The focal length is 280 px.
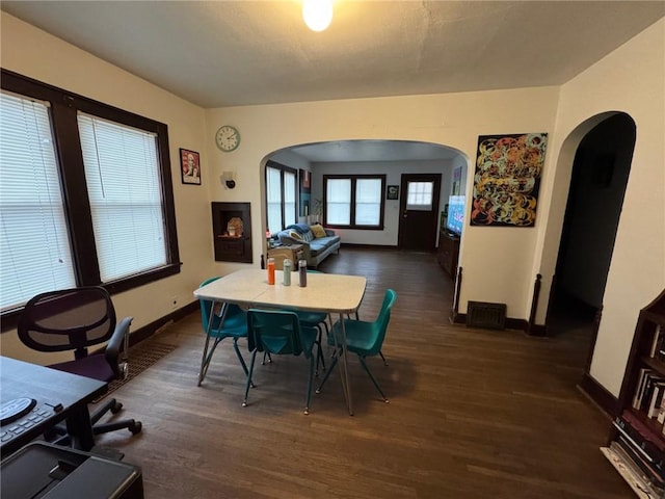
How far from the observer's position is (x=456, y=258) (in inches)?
183

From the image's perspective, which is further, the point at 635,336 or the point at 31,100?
the point at 31,100

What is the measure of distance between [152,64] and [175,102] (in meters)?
0.75

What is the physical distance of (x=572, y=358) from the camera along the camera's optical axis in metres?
2.63

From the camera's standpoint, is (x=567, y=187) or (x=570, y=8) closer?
(x=570, y=8)

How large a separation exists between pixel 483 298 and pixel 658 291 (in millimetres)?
1620

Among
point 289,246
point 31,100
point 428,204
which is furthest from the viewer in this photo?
point 428,204

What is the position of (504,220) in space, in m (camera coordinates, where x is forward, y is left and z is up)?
(3.01, -1.88, 0.31)

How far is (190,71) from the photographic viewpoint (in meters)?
2.50

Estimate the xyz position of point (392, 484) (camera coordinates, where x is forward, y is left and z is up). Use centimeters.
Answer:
(146, -32, -125)

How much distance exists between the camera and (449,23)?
179 cm

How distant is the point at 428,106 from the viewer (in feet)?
9.77

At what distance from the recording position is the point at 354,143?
5.05 m

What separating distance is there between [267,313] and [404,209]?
6.58 m

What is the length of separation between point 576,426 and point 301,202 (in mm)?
6692

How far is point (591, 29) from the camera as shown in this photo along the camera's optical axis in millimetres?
1819

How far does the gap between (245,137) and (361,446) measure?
344 cm

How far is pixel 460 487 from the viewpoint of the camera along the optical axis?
145 centimetres

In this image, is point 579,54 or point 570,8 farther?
point 579,54

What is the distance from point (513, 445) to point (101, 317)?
277 cm

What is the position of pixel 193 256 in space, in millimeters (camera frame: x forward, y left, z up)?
(3557, 1791, -87)

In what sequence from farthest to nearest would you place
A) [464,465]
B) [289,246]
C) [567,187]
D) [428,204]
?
[428,204]
[289,246]
[567,187]
[464,465]

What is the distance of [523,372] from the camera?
7.89 feet
